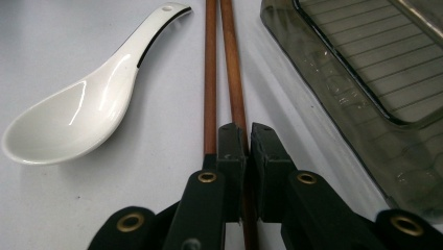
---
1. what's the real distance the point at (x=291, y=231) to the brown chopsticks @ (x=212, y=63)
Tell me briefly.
My estimate is 102 mm.
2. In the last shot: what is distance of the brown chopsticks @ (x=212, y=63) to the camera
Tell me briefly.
138 mm, roughly.
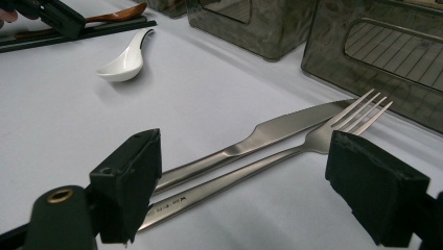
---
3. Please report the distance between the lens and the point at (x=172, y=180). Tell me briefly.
The point at (x=172, y=180) sits about 152 mm away.
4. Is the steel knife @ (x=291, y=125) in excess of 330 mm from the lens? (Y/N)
N
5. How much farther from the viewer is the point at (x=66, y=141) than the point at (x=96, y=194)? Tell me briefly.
I'd say 123 mm.
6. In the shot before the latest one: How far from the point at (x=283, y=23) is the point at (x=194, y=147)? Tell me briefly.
They're about 88 mm apart.
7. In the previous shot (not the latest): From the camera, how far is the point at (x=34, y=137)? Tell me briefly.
It's 99 mm away.
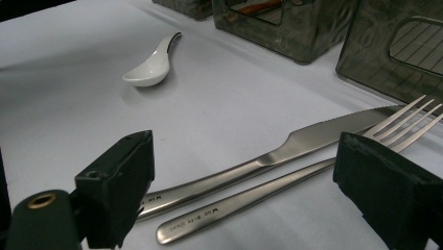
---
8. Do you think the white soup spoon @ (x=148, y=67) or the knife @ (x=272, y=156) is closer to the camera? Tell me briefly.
the knife
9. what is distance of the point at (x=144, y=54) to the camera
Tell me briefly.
It's 283 mm away.
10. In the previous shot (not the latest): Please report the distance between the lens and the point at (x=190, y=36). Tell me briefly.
I'd say 294 mm.
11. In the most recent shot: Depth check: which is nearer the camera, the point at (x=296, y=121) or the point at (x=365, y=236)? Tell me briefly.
Going with the point at (x=365, y=236).
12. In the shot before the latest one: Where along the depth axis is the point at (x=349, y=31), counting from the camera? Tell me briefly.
It's roughly 172 mm from the lens.
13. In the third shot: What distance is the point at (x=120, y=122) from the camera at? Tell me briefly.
Depth: 203 mm.
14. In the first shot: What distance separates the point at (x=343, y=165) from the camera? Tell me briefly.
Estimated at 109 mm.
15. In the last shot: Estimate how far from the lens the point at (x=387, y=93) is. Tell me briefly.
Somewhere near 184 mm.
